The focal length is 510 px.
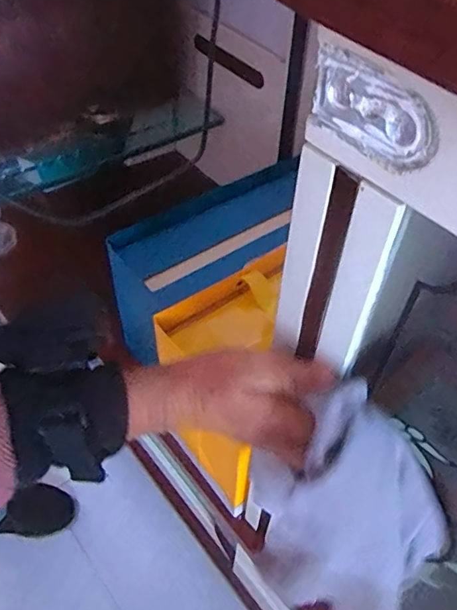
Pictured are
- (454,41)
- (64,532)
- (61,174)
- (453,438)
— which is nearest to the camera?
(454,41)

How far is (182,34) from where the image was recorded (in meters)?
0.924

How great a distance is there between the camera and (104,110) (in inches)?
36.44

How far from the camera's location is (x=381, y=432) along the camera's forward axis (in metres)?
0.286

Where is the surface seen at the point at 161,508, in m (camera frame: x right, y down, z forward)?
(-0.137, 0.427, 1.100)

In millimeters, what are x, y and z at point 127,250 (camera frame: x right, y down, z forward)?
(-121, -67, 632)

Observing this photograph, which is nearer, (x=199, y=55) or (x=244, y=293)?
(x=244, y=293)

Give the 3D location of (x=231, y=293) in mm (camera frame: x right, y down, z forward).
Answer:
(4, -13, 568)

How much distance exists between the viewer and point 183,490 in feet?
2.985

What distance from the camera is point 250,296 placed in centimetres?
56.9

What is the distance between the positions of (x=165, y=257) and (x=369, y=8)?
502 mm

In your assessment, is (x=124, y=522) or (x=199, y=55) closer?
(x=199, y=55)

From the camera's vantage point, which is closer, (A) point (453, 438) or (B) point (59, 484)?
(A) point (453, 438)

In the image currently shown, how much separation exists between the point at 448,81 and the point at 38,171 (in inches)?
32.57

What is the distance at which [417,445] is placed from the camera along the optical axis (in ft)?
0.961

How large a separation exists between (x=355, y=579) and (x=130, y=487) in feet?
3.024

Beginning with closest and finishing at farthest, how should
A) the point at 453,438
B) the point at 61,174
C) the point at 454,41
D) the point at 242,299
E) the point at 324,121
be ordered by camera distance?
the point at 454,41 → the point at 324,121 → the point at 453,438 → the point at 242,299 → the point at 61,174

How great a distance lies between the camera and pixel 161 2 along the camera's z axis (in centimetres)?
89.3

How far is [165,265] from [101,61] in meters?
0.489

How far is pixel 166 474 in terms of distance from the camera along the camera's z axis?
0.931 meters

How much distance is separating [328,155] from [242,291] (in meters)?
0.350

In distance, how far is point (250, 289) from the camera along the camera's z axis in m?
0.569

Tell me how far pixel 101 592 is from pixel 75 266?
611 mm
